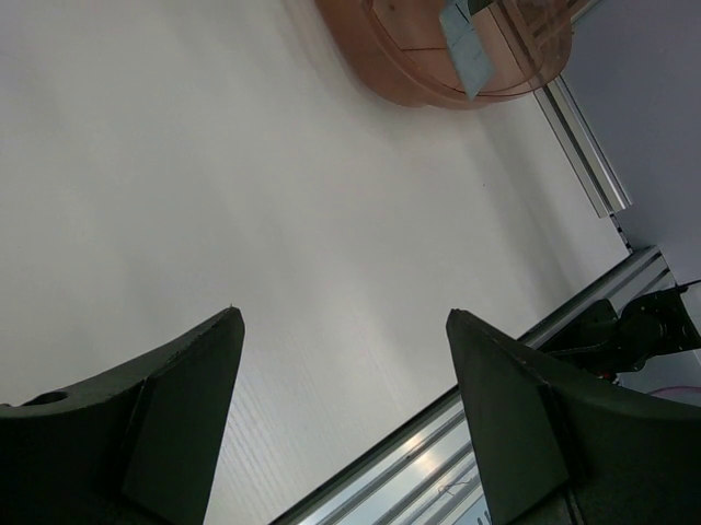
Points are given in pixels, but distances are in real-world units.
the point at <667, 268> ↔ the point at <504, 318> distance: 41cm
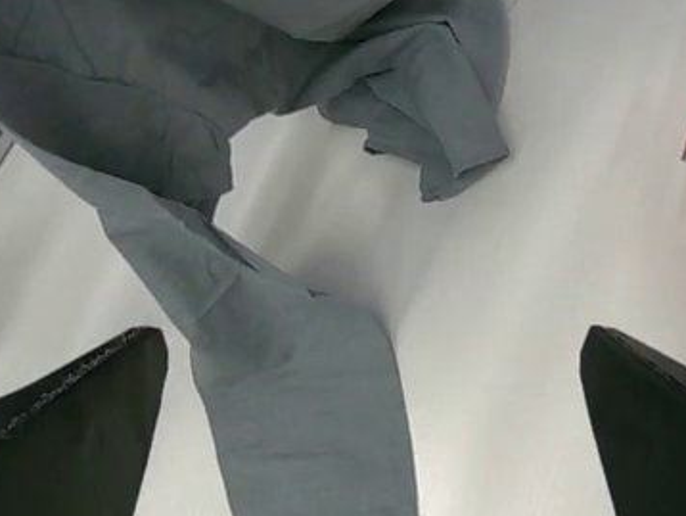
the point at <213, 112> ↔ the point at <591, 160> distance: 26cm
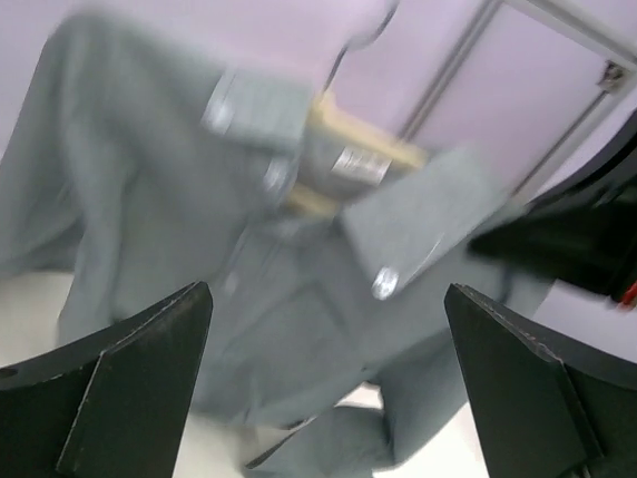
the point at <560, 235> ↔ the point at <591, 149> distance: 62cm
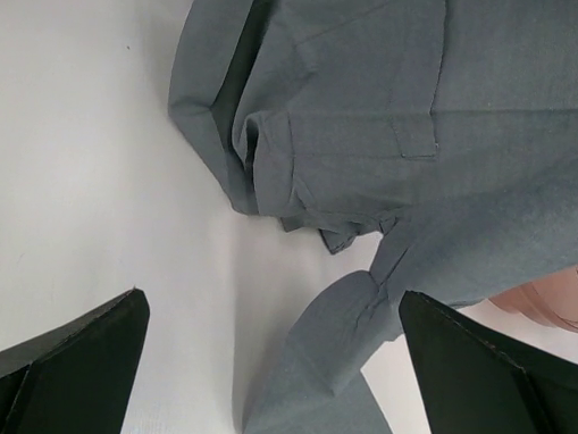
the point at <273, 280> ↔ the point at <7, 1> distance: 37cm
